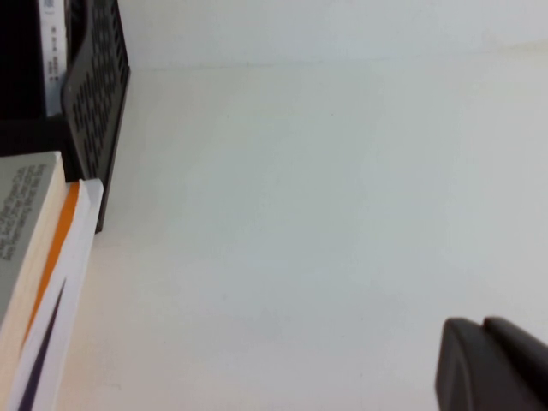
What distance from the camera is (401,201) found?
15.20 inches

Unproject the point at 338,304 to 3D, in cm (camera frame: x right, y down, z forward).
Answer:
(4.3, 5.6, 31.1)

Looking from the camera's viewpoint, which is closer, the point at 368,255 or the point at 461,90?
the point at 368,255

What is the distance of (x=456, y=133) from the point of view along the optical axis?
0.460m

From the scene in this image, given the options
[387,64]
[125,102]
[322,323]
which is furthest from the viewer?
[387,64]

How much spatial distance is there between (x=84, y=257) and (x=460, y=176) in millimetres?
289

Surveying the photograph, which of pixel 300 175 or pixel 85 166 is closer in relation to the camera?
pixel 85 166

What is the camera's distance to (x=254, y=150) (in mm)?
439

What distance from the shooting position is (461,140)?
1.477 feet

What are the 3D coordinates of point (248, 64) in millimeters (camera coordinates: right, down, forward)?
(-20, -162, 568)

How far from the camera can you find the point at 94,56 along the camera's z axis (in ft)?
1.250

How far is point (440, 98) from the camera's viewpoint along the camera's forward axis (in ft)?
1.672

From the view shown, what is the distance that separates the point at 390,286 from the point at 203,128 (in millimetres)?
232

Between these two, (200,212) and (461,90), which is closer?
(200,212)

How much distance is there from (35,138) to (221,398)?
0.183 meters

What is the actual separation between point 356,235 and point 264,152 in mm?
122

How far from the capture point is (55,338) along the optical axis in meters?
0.238

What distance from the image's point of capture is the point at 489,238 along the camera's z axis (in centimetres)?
35.7

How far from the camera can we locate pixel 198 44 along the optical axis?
1.803 feet

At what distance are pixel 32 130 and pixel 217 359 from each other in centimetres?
16.9

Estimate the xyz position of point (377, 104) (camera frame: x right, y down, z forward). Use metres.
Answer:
(0.107, -0.104, 0.499)

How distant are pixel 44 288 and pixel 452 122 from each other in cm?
37.6

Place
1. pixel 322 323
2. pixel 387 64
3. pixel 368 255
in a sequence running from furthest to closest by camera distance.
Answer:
pixel 387 64 → pixel 368 255 → pixel 322 323
